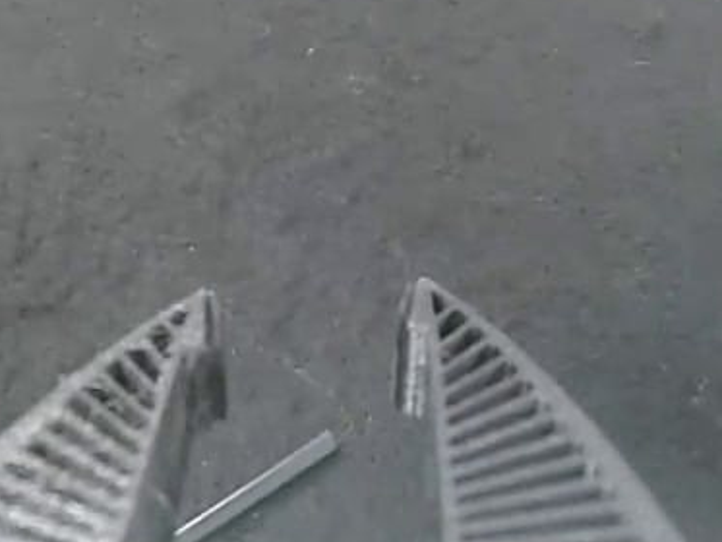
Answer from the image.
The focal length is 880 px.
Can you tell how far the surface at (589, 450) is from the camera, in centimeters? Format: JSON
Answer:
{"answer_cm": 10.1}
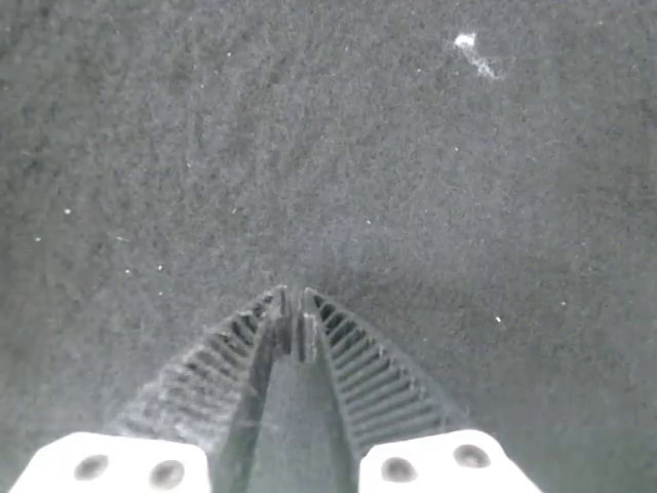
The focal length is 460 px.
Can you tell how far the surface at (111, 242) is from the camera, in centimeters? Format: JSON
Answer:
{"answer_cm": 13.5}
